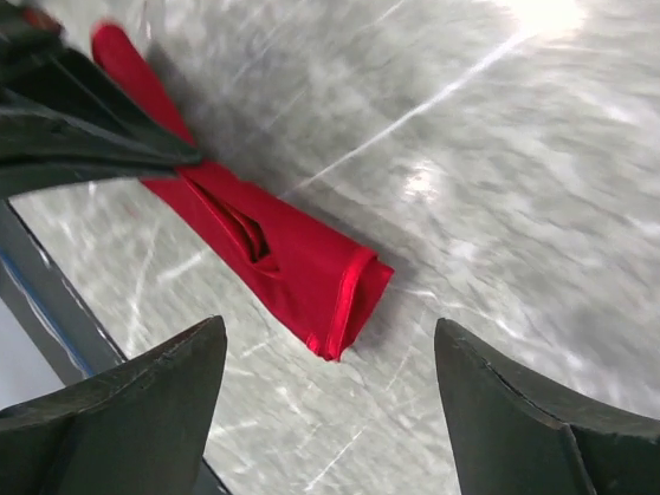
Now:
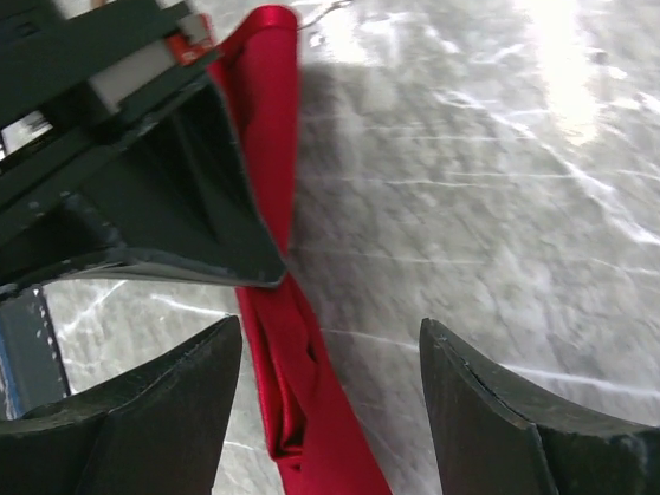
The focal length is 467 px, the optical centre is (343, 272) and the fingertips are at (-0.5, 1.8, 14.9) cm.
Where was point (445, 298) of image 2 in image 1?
[301, 130]
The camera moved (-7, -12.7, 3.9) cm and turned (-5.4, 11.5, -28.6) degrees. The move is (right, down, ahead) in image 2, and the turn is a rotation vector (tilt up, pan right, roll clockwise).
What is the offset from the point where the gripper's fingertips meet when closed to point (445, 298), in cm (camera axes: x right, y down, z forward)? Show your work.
In image 1: (301, 130)
Lens distortion: small
Without the rotation = (301, 130) rotated by (5.4, -11.5, 28.6) degrees = (295, 51)
Shift in y = 51 - 298 = -247 px
Pixels from centre = 51 - 272 = -221 px
Depth = (focal length × move down - pixels from centre × move ahead) / shift = (467 × (-12.7) - (-221) × 3.9) / (-247) = (-5930.9 - (-861.9)) / (-247) = -5069 / (-247) = 20.5 cm
Right of the camera = (x - centre x) × depth / focal length = (445 - 343) × 20.5 / 467 = 4.5 cm
Down from the camera = (y - centre y) × depth / focal length = (298 - 272) × 20.5 / 467 = 1.1 cm
Offset = (right, down, depth) - fingertips = (4.5, 1.1, 20.5) - (-0.5, 1.8, 14.9) = (5.0, -0.7, 5.6) cm
Would the fingertips close on that exact spot? no
